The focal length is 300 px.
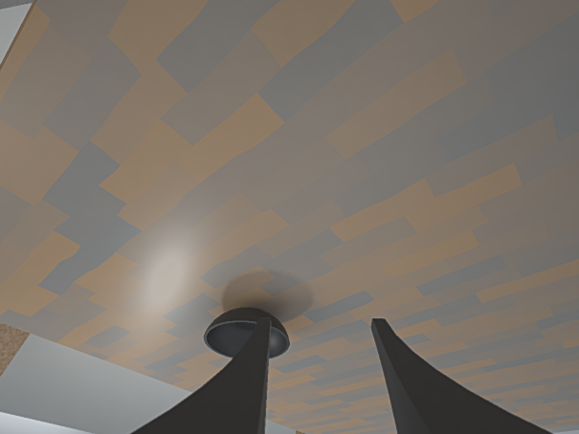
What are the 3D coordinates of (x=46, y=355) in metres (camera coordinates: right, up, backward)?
(-1.767, -1.006, -2.168)

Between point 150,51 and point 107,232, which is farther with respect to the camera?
point 107,232

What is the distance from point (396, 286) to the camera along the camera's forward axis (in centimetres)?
29.4

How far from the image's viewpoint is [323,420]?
0.603 metres

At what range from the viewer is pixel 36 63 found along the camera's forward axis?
16.2cm

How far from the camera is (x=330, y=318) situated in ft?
1.110

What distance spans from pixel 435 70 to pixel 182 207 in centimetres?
19.1

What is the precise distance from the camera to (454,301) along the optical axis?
1.016 feet

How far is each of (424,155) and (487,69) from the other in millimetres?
56

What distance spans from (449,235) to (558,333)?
238 millimetres

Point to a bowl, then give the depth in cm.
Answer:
(240, 332), 35.2 cm

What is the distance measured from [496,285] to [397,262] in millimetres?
106

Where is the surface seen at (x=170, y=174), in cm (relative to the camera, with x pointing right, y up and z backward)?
(-8.4, 3.0, -21.0)

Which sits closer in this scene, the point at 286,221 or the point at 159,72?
the point at 159,72

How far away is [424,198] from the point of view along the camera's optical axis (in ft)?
0.722

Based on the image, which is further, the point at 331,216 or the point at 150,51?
the point at 331,216

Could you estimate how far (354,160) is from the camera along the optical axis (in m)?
0.199

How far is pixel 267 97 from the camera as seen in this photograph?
0.173 metres
